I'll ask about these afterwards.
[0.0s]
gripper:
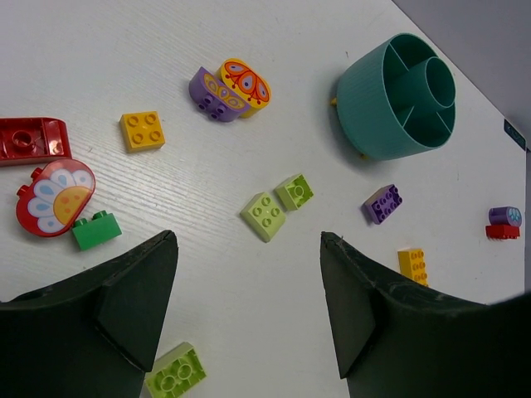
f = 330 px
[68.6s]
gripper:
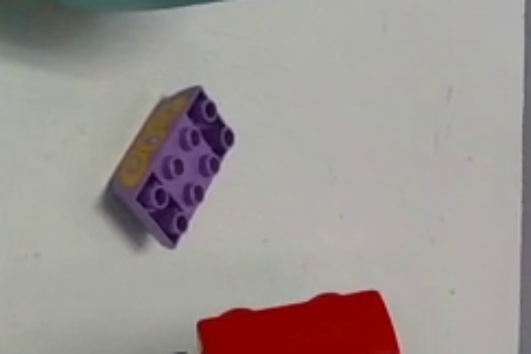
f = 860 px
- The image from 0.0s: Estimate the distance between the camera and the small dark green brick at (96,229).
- Approx. 0.256 m.
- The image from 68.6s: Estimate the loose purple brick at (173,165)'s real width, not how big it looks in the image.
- Approx. 0.036 m.
